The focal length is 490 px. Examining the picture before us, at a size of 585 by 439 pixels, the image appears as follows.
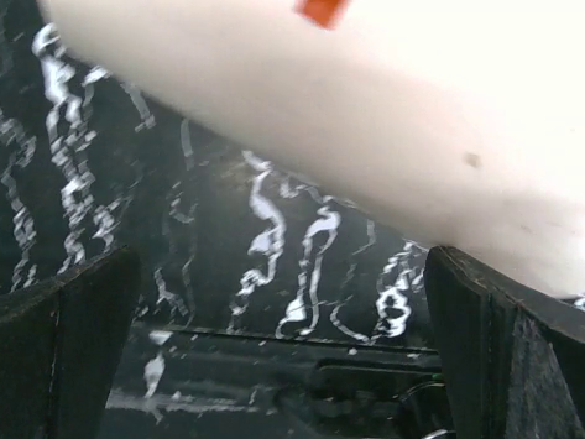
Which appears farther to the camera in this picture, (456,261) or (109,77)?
(109,77)

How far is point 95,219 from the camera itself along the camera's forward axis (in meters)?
0.358

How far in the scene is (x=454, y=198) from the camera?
126mm

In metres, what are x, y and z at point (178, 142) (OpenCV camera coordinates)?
(-0.079, -0.054, 0.339)

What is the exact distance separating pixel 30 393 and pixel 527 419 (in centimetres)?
8.9

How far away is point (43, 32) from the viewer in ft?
1.035

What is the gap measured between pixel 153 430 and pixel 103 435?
44mm

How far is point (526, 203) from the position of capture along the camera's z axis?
120mm

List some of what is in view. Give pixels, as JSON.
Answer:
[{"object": "big white cylinder", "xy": [432, 84]}]

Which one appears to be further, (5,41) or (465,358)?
(5,41)

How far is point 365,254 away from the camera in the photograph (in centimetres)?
36.6

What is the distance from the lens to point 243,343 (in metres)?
0.394

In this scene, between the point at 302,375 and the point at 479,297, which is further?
the point at 302,375

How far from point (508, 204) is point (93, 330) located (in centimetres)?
10.6

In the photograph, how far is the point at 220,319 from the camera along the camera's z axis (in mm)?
385

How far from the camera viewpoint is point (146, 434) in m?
0.421

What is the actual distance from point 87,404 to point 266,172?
0.808 feet

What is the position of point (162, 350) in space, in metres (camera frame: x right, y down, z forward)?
(-0.104, 0.104, 0.396)
